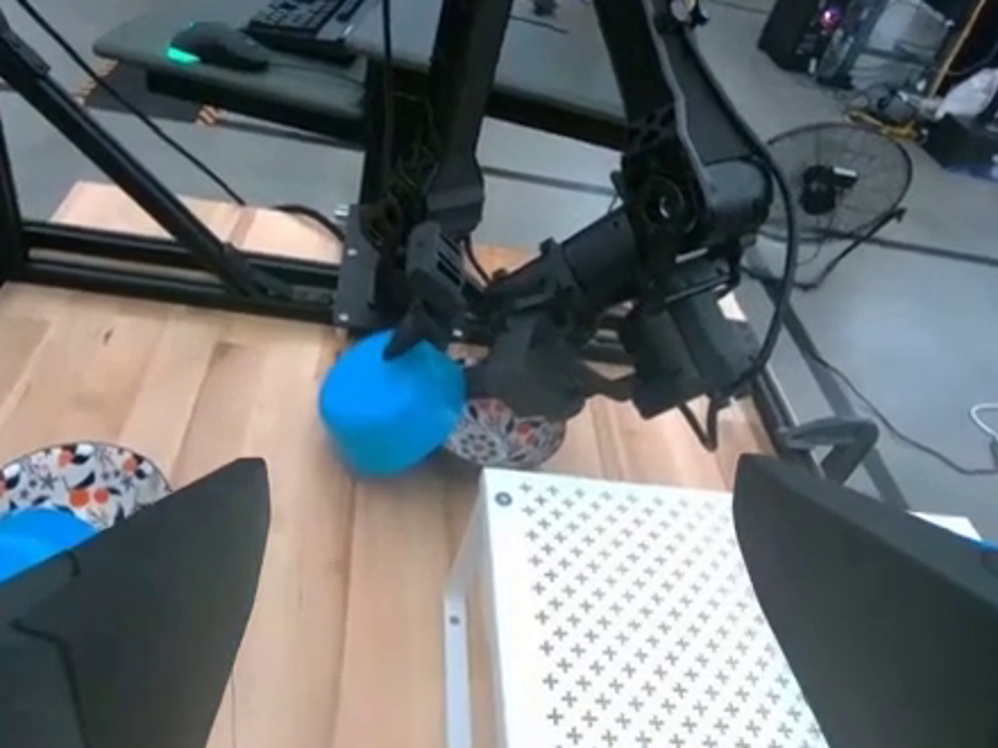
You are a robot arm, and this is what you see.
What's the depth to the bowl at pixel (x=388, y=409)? 53.1 centimeters or so.
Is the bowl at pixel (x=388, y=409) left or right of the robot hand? left
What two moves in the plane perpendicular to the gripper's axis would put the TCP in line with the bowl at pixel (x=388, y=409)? Go 4.6 centimeters to the left and 16.4 centimeters down.
